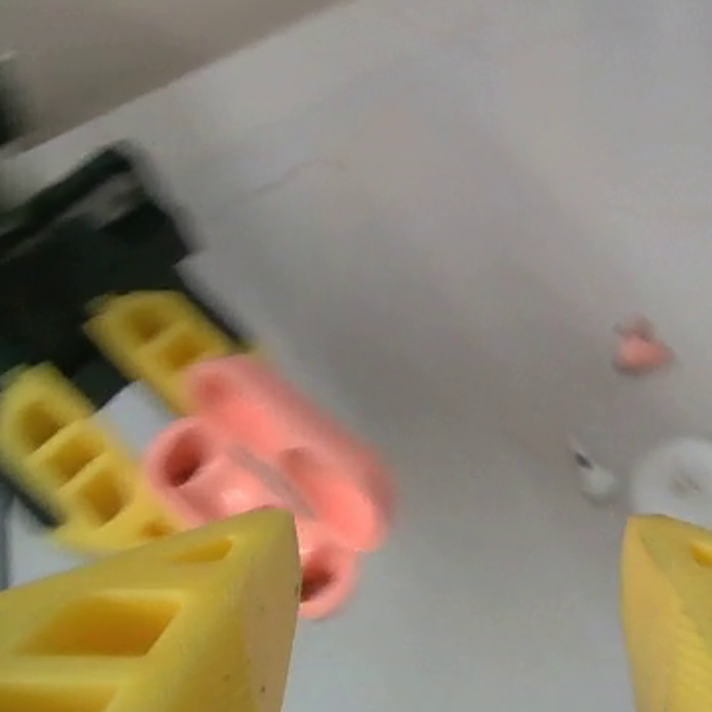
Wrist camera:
In the frame, is the pink case @ (252, 449) to the right or to the left of the white disc?
Answer:
Left.
The pink case @ (252, 449) is fixed in place. Closer to the camera or farther from it: which way does the white disc have to go to reach it?
Answer:
Closer.
